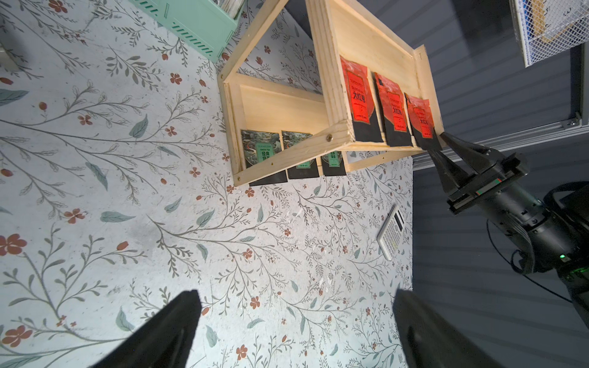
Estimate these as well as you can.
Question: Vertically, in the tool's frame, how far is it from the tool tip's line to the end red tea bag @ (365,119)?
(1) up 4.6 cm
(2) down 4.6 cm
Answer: 1

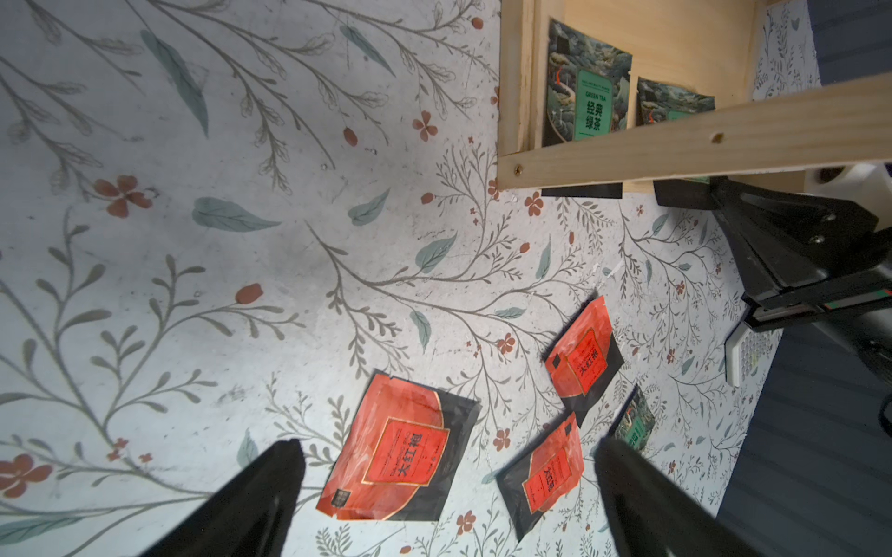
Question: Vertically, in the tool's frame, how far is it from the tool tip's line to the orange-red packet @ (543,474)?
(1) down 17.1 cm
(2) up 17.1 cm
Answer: 1

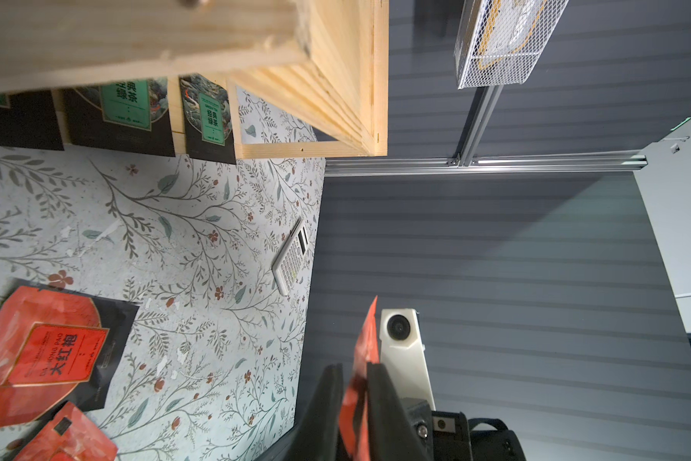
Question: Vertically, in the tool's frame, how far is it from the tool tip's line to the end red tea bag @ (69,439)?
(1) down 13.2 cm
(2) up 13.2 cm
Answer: 1

